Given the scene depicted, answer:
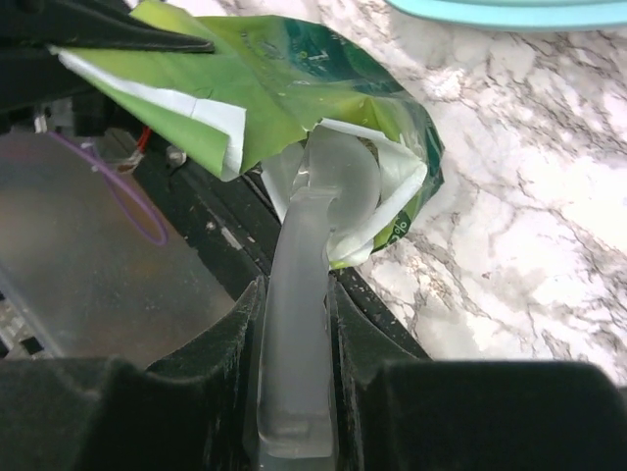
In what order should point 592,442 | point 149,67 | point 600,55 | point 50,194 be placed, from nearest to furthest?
point 592,442 → point 149,67 → point 600,55 → point 50,194

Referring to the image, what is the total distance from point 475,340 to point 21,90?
0.433 meters

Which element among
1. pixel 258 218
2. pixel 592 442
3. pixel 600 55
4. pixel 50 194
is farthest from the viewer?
pixel 50 194

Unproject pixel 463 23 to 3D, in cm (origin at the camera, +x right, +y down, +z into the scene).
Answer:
(11.2, -16.3, 29.0)

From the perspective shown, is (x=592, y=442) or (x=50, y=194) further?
(x=50, y=194)

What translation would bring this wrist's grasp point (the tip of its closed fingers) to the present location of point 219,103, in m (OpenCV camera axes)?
(-0.033, -0.074, 0.006)

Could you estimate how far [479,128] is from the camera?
14.93 inches

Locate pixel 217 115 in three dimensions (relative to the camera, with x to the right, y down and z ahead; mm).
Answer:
(-40, -49, 155)

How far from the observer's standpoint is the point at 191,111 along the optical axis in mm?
154

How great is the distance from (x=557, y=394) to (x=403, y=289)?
41.6cm

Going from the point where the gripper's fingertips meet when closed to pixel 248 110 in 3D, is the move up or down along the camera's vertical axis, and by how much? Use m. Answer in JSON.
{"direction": "up", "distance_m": 0.079}

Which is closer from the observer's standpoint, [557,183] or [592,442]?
[592,442]

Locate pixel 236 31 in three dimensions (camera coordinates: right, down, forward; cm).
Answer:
(-5.1, -13.1, 24.4)

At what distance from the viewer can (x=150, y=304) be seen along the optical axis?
570 millimetres

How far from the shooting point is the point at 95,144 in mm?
544

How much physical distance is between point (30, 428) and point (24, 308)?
82.1 cm

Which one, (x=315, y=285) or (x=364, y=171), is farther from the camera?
(x=364, y=171)

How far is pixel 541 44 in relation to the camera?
1.145 feet

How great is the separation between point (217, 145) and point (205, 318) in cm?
43.1

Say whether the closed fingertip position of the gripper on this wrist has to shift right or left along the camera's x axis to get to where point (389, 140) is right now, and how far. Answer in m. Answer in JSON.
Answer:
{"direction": "right", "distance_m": 0.047}

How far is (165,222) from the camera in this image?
0.529 metres

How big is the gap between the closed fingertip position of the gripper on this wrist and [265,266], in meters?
0.347

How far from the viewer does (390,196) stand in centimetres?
21.9

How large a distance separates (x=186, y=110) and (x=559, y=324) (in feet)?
1.335

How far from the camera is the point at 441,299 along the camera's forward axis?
1.396 feet

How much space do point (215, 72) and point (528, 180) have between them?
0.320m

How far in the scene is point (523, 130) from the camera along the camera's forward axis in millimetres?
367
